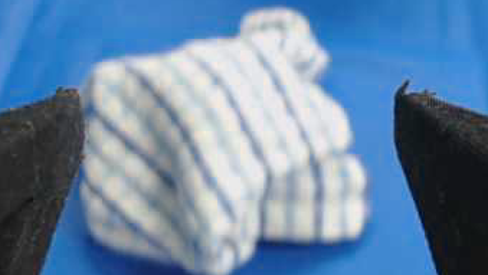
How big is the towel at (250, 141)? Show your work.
True span ≈ 13.8 cm
Edges: (81, 196), (344, 112)
Apparent span = √((344 − 81)² + (196 − 112)²) = 276 px
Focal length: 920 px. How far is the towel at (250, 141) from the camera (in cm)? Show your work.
Distance = focal length × true span ÷ apparent span = 920 × 13.8 ÷ 276 = 46.0 cm
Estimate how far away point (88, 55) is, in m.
0.546
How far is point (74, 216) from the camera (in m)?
0.475
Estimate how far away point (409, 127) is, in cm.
15.6
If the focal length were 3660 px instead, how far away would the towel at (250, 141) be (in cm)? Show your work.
Distance = focal length × true span ÷ apparent span = 3660 × 13.8 ÷ 276 = 183.0 cm
